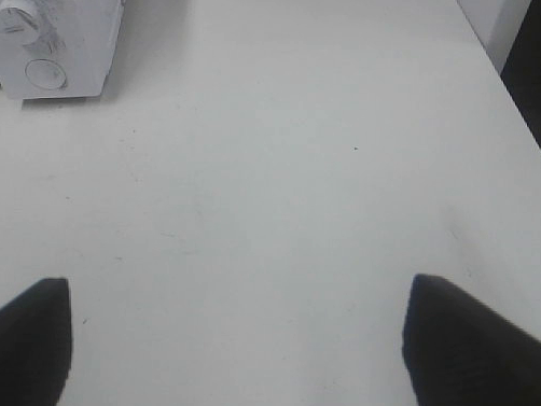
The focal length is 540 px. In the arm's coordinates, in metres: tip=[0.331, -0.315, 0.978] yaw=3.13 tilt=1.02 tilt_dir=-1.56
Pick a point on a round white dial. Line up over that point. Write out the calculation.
Round white dial: at (19, 18)
Where the gripper would land: below the picture
Gap right in the picture ≈ -0.178 m
Gap up in the picture ≈ 0.325 m
Picture right, in the arm's axes = (cos(yaw), sin(yaw)) = (cos(3.13), sin(3.13)) = (-1.000, 0.012)
Picture up, in the arm's axes = (-sin(yaw), cos(yaw)) = (-0.012, -1.000)
Move = gap right * picture right + gap up * picture up = -0.178 * (-1.000, 0.012) + 0.325 * (-0.012, -1.000) = (0.174, -0.327) m
New position = tip + move = (0.331, -0.315) + (0.174, -0.327) = (0.505, -0.642) m
Distance to move = sqrt(0.174^2 + (-0.327)^2) = 0.370 m
Already lined up (within 0.02 m)? 0.370 >= 0.02, so no
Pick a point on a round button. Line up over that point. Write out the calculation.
Round button: at (43, 72)
Where the gripper would land: below the picture
Gap right in the picture ≈ -0.182 m
Gap up in the picture ≈ 0.337 m
Picture right, in the arm's axes = (cos(yaw), sin(yaw)) = (cos(3.13), sin(3.13)) = (-1.000, 0.012)
Picture up, in the arm's axes = (-sin(yaw), cos(yaw)) = (-0.012, -1.000)
Move = gap right * picture right + gap up * picture up = -0.182 * (-1.000, 0.012) + 0.337 * (-0.012, -1.000) = (0.178, -0.339) m
New position = tip + move = (0.331, -0.315) + (0.178, -0.339) = (0.509, -0.654) m
Distance to move = sqrt(0.178^2 + (-0.339)^2) = 0.383 m
Already lined up (within 0.02 m)? 0.383 >= 0.02, so no
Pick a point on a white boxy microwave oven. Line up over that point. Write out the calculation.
White boxy microwave oven: at (77, 3)
Where the gripper would land: below the picture
Gap right in the picture ≈ -0.136 m
Gap up in the picture ≈ 0.346 m
Picture right, in the arm's axes = (cos(yaw), sin(yaw)) = (cos(3.13), sin(3.13)) = (-1.000, 0.012)
Picture up, in the arm's axes = (-sin(yaw), cos(yaw)) = (-0.012, -1.000)
Move = gap right * picture right + gap up * picture up = -0.136 * (-1.000, 0.012) + 0.346 * (-0.012, -1.000) = (0.132, -0.348) m
New position = tip + move = (0.331, -0.315) + (0.132, -0.348) = (0.463, -0.663) m
Distance to move = sqrt(0.132^2 + (-0.348)^2) = 0.372 m
Already lined up (within 0.02 m)? 0.372 >= 0.02, so no
